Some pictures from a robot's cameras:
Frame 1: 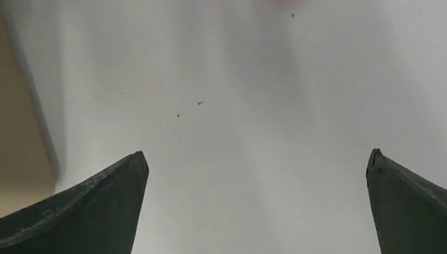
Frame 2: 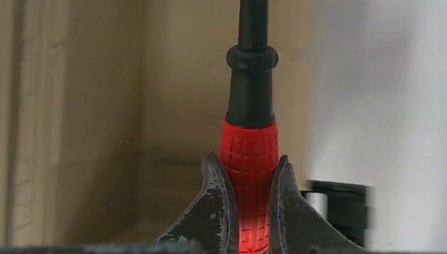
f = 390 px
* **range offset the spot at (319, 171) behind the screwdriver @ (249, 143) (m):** 0.334
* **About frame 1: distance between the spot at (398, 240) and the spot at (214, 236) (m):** 0.155
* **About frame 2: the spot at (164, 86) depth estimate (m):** 0.494
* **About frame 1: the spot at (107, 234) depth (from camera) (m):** 0.116
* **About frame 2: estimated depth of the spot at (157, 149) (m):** 0.502
